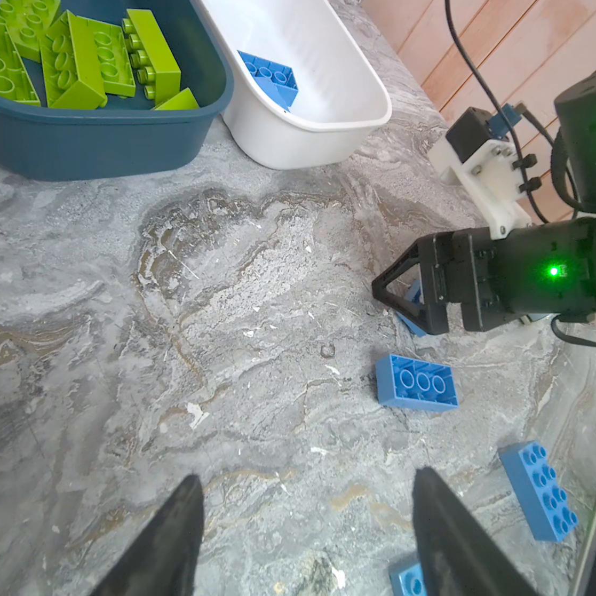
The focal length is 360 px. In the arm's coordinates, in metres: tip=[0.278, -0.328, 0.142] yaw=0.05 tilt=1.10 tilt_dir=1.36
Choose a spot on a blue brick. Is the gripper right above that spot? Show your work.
Blue brick: at (413, 383)
Spot straight below the gripper: (201, 507)
Offset right in the image: about 0.141 m
Offset up in the image: about 0.077 m
Image right, in the arm's axes = (cos(yaw), sin(yaw)) = (cos(0.05), sin(0.05)) = (0.999, 0.050)
Image up, in the arm's axes = (-sin(yaw), cos(yaw)) = (-0.050, 0.999)
Move = offset right * image right + offset up * image up = 0.141 * (0.999, 0.050) + 0.077 * (-0.050, 0.999) = (0.137, 0.084) m
New position = tip + move = (0.278, -0.328) + (0.137, 0.084) = (0.415, -0.244) m
Distance to move = sqrt(0.137^2 + 0.084^2) = 0.161 m
Lined up (within 0.02 m)? 0.161 >= 0.02, so no
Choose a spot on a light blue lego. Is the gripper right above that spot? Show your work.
Light blue lego: at (406, 572)
Spot straight below the gripper: (201, 507)
Offset right in the image: about 0.129 m
Offset up in the image: about -0.031 m
Image right, in the arm's axes = (cos(yaw), sin(yaw)) = (cos(0.05), sin(0.05)) = (0.999, 0.050)
Image up, in the arm's axes = (-sin(yaw), cos(yaw)) = (-0.050, 0.999)
Move = offset right * image right + offset up * image up = 0.129 * (0.999, 0.050) + (-0.031) * (-0.050, 0.999) = (0.130, -0.025) m
New position = tip + move = (0.278, -0.328) + (0.130, -0.025) = (0.408, -0.353) m
Distance to move = sqrt(0.130^2 + (-0.025)^2) = 0.132 m
Lined up (within 0.02 m)? 0.132 >= 0.02, so no
